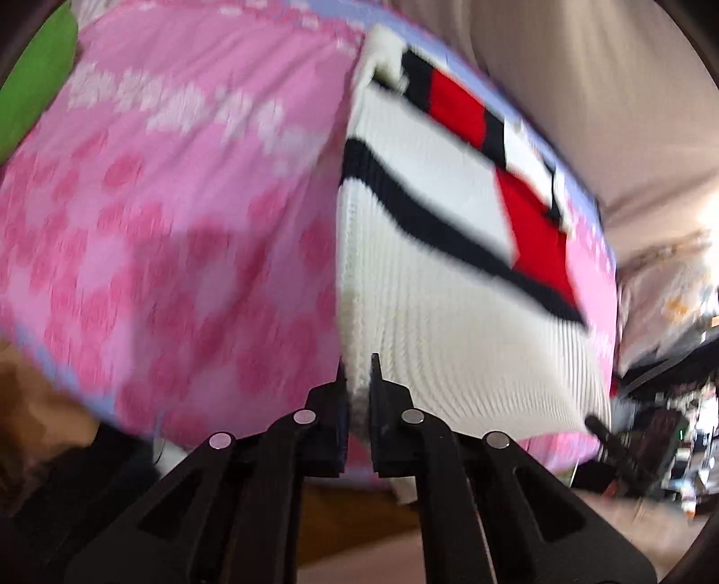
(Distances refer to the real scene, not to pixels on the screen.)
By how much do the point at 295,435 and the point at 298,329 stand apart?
110 millimetres

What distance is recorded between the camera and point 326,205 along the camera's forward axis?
20.1 cm

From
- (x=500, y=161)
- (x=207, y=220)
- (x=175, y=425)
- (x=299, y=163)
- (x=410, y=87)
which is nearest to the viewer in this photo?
(x=175, y=425)

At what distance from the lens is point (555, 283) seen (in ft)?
1.13

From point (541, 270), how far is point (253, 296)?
0.35m

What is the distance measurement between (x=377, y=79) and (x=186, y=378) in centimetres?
32.3

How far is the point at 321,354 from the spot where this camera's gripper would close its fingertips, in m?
0.06

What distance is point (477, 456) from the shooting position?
63 mm

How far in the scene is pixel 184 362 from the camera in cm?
14.0

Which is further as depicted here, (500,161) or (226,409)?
(500,161)

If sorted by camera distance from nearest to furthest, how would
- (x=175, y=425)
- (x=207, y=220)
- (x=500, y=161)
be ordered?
(x=175, y=425) < (x=207, y=220) < (x=500, y=161)

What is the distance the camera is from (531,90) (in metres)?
0.41

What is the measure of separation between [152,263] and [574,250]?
2.244 ft

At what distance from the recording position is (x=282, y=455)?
0.06 m

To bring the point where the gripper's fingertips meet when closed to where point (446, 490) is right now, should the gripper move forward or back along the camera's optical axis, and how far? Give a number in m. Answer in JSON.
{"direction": "back", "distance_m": 0.083}

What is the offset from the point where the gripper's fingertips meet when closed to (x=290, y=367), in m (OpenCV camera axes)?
(-0.045, 0.014, 0.039)

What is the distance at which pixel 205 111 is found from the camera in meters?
0.17

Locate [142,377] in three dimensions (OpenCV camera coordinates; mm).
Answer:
(-135, 53, 125)

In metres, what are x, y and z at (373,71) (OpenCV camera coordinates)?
(0.014, -0.241, 0.232)

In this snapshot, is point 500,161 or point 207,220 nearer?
point 207,220

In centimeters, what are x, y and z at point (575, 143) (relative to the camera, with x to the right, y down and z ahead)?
(52.7, -36.3, 44.5)

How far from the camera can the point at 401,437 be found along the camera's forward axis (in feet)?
0.23

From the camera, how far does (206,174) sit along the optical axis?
0.16 meters

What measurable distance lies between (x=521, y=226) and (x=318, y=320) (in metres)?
0.29

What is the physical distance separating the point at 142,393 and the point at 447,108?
1.359 ft

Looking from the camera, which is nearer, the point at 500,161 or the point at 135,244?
the point at 135,244

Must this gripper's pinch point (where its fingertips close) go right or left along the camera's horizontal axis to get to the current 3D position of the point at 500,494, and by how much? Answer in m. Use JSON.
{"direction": "right", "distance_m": 0.035}
